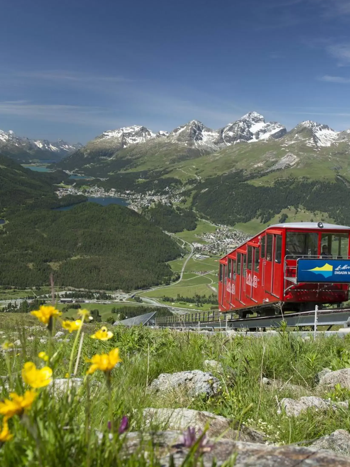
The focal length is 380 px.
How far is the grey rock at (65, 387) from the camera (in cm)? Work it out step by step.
Endpoints: (48, 387), (81, 385)
Real span: about 26.0 cm
Apparent span = sqrt((81 - 48)^2 + (387 - 385)^2) = 33 px
Depth = focal length * real span / apparent span = 380 * 26.0 / 33 = 299.4 cm
